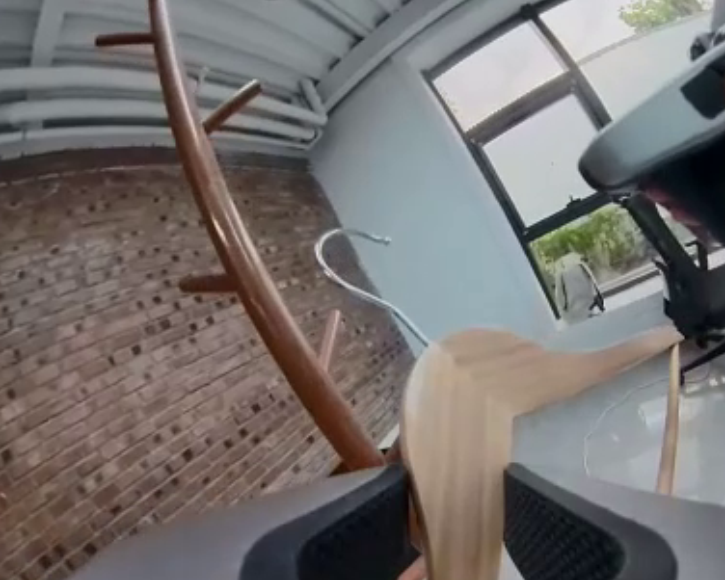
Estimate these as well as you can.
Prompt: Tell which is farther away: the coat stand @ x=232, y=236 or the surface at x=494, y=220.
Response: the surface at x=494, y=220

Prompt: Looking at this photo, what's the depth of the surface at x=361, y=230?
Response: 2.36 metres

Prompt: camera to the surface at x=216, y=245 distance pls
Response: 0.26 metres

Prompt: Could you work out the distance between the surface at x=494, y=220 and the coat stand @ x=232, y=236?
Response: 1.83 metres

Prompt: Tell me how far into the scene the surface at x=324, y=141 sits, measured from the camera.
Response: 2.40 metres

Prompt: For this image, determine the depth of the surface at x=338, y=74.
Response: 2.03 metres

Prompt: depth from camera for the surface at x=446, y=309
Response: 2.09 metres

